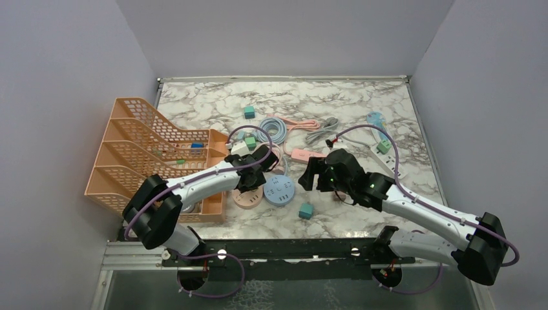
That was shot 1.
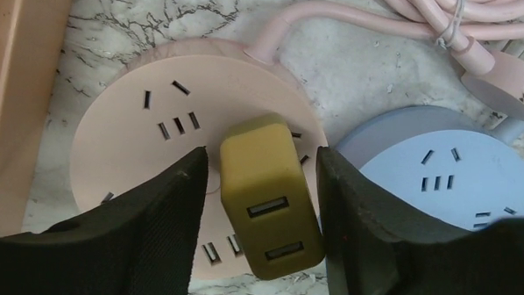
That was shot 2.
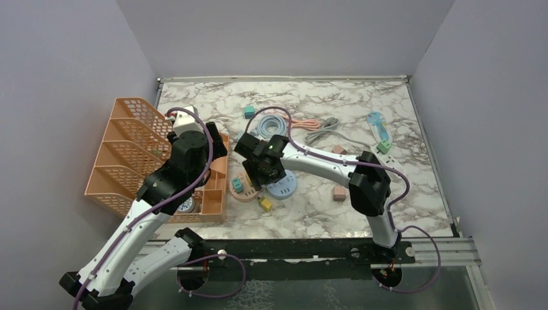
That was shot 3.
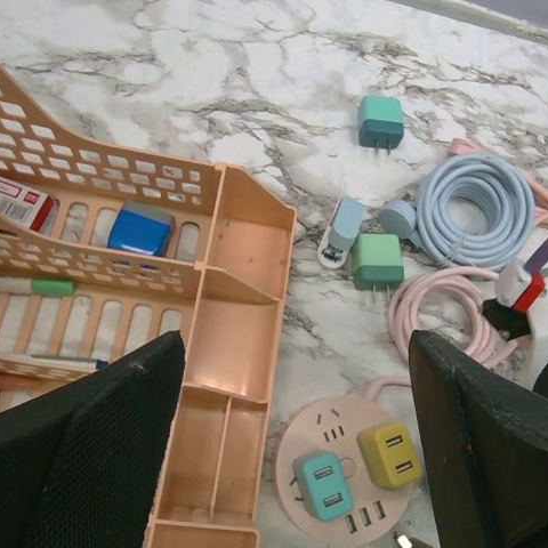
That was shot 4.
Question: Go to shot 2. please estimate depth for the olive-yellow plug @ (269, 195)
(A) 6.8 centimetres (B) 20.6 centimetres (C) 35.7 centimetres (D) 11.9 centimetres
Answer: D

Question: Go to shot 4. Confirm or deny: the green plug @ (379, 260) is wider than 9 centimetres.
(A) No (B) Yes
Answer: A

